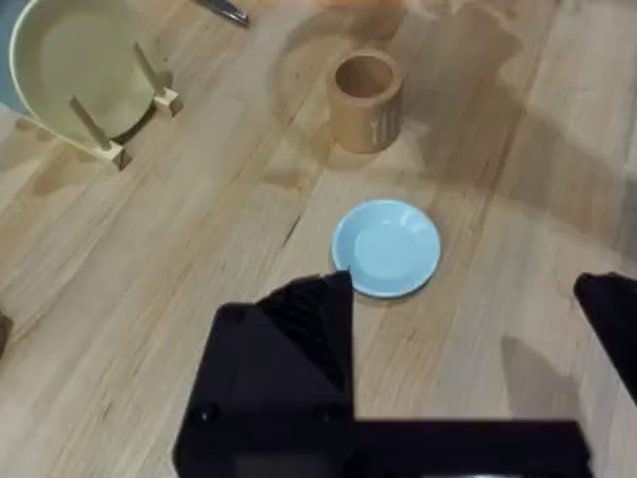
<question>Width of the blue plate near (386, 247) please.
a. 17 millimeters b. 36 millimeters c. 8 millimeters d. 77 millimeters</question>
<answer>d. 77 millimeters</answer>
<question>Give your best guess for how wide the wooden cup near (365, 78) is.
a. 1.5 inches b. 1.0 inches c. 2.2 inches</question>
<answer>c. 2.2 inches</answer>
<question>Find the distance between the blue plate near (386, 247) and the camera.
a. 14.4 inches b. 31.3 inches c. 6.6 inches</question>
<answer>a. 14.4 inches</answer>
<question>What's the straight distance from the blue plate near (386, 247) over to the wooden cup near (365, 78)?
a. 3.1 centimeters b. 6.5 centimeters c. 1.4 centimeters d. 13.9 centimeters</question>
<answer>d. 13.9 centimeters</answer>
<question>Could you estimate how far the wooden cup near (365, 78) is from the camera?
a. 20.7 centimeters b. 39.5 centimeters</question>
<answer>b. 39.5 centimeters</answer>
